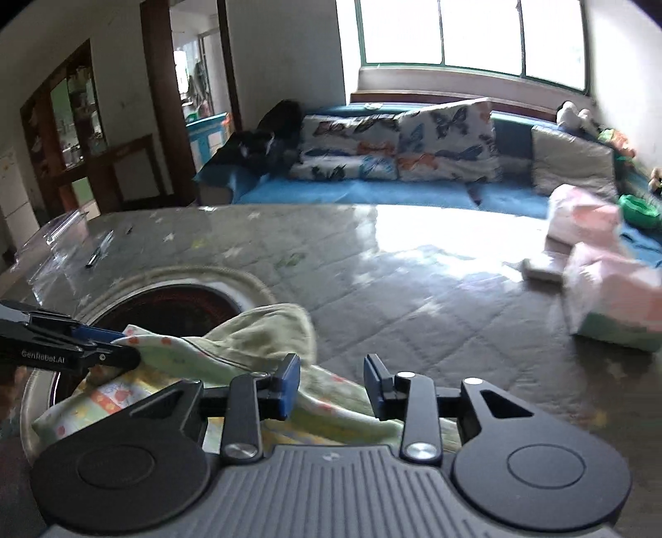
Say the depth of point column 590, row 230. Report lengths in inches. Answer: 12 in
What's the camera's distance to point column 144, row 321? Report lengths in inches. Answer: 11 in
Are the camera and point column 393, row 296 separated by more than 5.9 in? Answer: yes
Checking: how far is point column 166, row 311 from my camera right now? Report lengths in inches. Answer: 12 in
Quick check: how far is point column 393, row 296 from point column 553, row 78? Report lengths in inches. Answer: 111 in
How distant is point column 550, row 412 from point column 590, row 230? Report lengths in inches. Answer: 11 in
